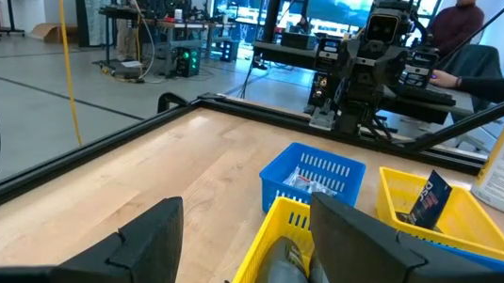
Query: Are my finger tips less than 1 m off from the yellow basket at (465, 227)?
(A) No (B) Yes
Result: (B)
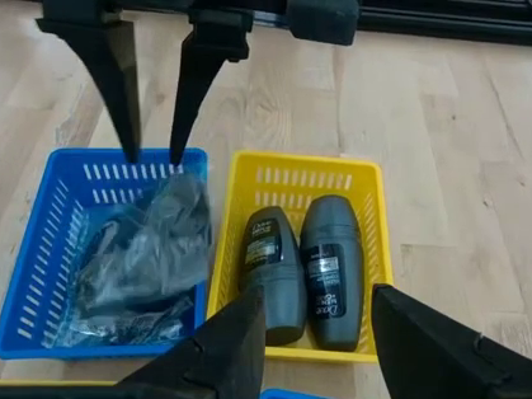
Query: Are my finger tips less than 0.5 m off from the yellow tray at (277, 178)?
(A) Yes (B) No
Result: (A)
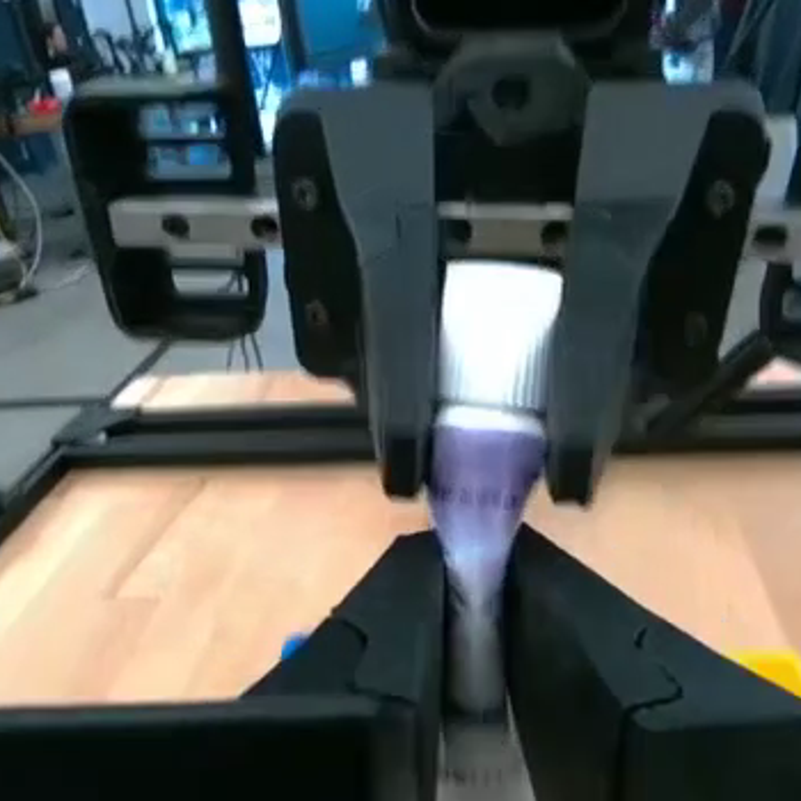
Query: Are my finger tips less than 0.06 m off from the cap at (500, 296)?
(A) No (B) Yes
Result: (B)
